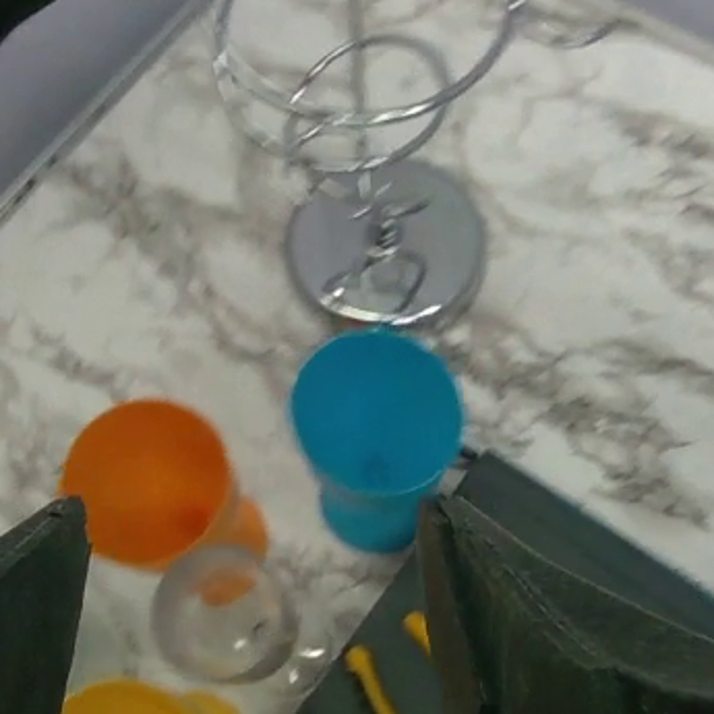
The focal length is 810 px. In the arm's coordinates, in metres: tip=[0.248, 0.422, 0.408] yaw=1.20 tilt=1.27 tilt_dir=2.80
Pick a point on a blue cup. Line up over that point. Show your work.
Blue cup: at (375, 402)
Where the gripper would land: (347, 677)
Gap right in the picture ≈ 0.024 m
Gap up in the picture ≈ 0.137 m
Picture right, in the arm's axes = (cos(yaw), sin(yaw)) = (cos(1.20), sin(1.20)) = (0.362, 0.932)
Picture up, in the arm's axes = (-sin(yaw), cos(yaw)) = (-0.932, 0.362)
Move = gap right * picture right + gap up * picture up = 0.024 * (0.362, 0.932) + 0.137 * (-0.932, 0.362) = (-0.119, 0.072) m
Target = tip + move = (0.248, 0.422) + (-0.119, 0.072) = (0.129, 0.494) m
Length of the move = sqrt((-0.119)^2 + 0.072^2) = 0.139 m
Lined up before the move (within 0.02 m)? 0.139 >= 0.02, so no
